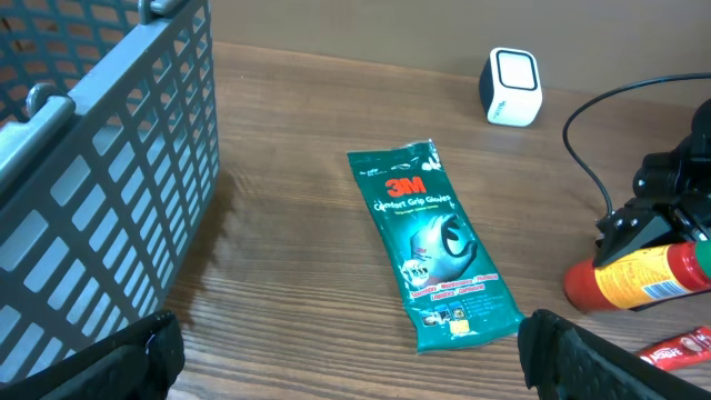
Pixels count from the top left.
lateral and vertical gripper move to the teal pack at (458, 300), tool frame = right: 112 mm, down: 201 mm
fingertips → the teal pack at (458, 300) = 330 mm
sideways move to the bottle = right: 294 mm
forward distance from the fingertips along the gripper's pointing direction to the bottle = 207 mm
